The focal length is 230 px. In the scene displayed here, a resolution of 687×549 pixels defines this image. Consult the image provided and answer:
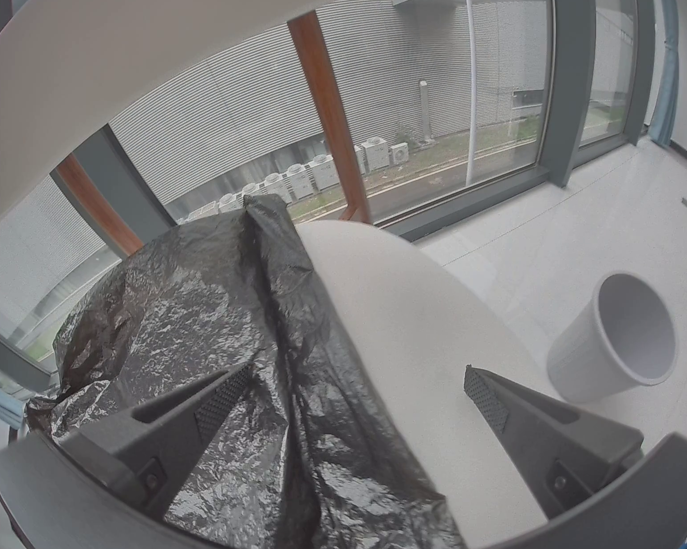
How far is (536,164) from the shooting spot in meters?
0.79

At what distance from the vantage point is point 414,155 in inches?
24.10

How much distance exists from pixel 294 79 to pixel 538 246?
850 mm

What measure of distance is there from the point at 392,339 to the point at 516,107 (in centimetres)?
98.4

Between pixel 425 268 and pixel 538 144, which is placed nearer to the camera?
pixel 425 268

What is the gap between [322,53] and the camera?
15.5cm

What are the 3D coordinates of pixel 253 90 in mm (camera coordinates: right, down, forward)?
(-196, -389, 385)

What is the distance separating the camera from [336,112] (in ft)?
0.65

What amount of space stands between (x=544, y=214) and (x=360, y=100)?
781 mm

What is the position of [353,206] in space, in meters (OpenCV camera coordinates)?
(0.013, -0.084, 0.279)

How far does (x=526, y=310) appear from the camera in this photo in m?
0.51

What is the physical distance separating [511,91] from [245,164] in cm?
89.9

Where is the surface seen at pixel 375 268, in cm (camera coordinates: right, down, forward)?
(2.4, -0.4, 17.0)

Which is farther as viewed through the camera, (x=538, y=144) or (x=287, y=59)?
(x=538, y=144)

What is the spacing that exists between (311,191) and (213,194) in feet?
0.83

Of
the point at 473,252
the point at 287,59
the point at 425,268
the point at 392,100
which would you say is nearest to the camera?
the point at 425,268

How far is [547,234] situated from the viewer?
62.8 centimetres

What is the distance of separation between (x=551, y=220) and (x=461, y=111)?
0.52 meters

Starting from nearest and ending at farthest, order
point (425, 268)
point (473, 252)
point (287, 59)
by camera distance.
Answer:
point (425, 268)
point (287, 59)
point (473, 252)

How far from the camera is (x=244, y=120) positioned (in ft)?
1.39

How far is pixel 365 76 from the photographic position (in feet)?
1.41

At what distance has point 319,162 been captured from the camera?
54.6 centimetres

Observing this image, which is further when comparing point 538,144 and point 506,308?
point 538,144
